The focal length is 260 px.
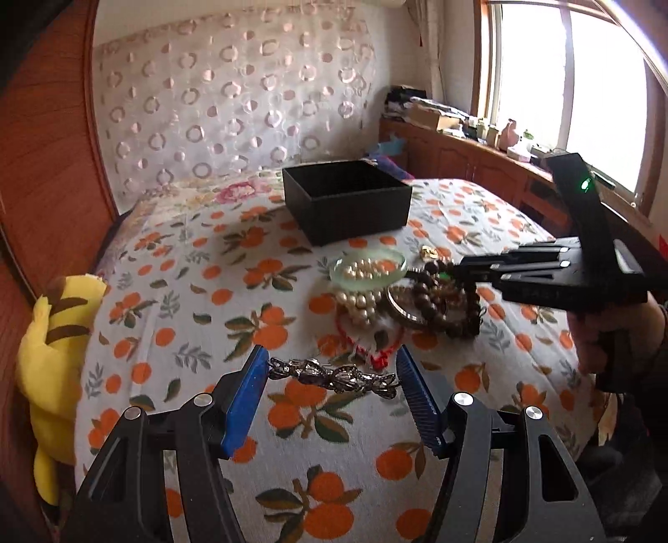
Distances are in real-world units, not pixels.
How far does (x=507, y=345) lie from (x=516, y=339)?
15mm

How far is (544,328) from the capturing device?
191 millimetres

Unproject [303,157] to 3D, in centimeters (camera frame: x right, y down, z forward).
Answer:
(-26.2, -109.7, 201.6)

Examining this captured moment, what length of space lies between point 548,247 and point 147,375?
36.9cm

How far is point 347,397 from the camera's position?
0.514ft

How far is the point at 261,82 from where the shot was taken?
1.46 metres

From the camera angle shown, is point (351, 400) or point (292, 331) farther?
point (292, 331)

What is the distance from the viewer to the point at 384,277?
20.8 cm

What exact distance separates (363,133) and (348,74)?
23.11 inches

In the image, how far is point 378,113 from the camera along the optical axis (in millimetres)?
1936

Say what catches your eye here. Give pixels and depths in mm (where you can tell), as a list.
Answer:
- red cord (363,347)
- silver hair comb (334,376): 116 mm
- wooden cabinet (467,159): 1312 mm
- yellow plush toy (54,355)

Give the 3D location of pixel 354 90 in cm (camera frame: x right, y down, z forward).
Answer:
(17.8, -164.2, 171.6)

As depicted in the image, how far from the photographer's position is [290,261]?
0.858ft

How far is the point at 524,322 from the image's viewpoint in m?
0.20

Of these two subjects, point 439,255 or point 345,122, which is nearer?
point 439,255

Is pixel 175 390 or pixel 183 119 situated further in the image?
pixel 183 119

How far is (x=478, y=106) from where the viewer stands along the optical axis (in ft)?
4.57

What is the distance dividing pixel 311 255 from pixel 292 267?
0.088 ft
